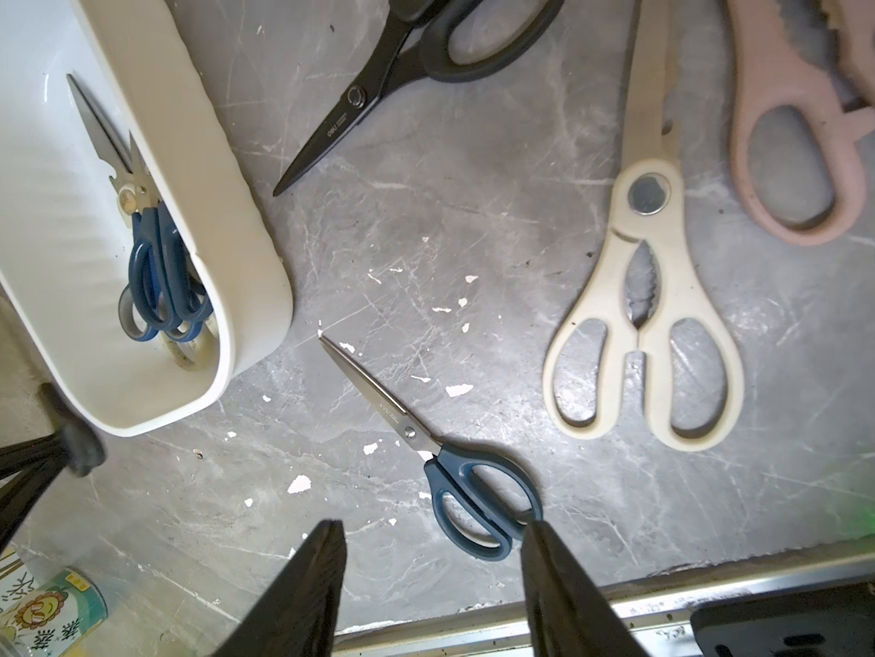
Question: How far is it from the fingertips to the slim dark-blue-handled steel scissors at pixel 449,466? Tell me briefly.
Answer: Roughly 5.3 inches.

Question: Forward gap along the gripper's axis between gripper tips and the black scissors at pixel 391,69? Tell me briefly.
Answer: 5.8 inches along the approach axis.

Question: The black scissors at pixel 391,69 relative to the end effector axis, up/down, as seen from the wrist camera? Tell me briefly.
Answer: Go 4.4 inches up.

Question: lateral delta fingertips to the black scissors at pixel 391,69
Tell me briefly.
Answer: Close to 0.7 inches left.

